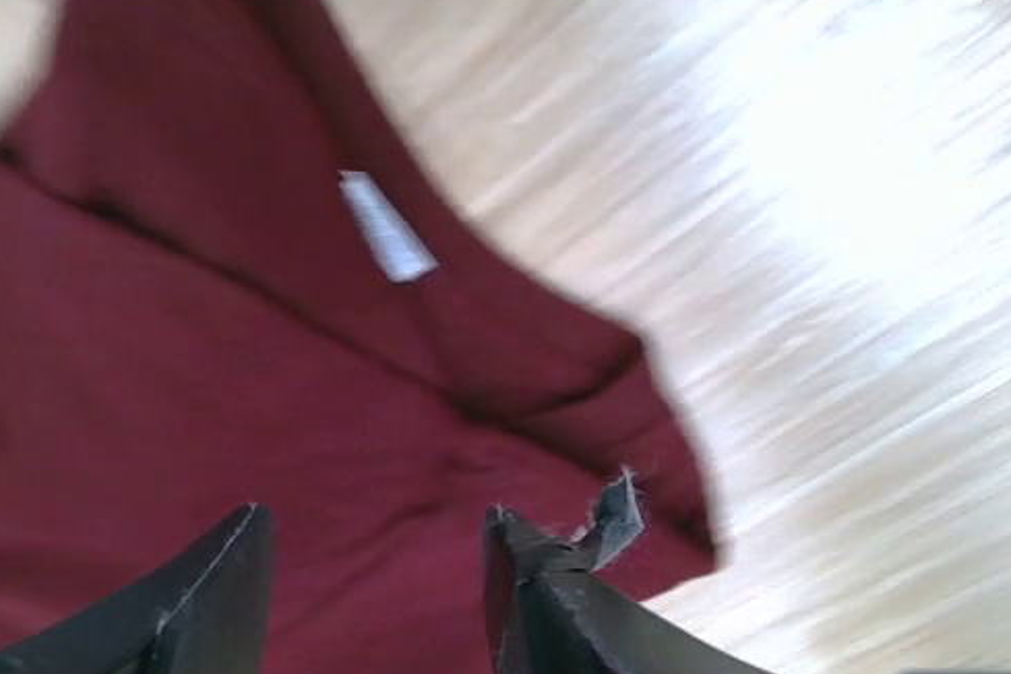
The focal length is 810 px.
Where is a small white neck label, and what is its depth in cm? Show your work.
Position in the image: (402, 255)
Endpoints: (341, 178), (419, 277)
Size in the image = √((419 − 341)² + (277 − 178)²) = 126 px
Real size ≈ 3.5 cm
Depth = focal length × real size / size in the image = 810 × 3.5 / 126 = 22.5 cm
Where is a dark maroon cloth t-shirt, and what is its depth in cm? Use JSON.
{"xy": [145, 331], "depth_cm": 24.8}
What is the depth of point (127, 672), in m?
0.075
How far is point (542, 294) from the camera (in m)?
0.236
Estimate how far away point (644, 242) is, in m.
0.227
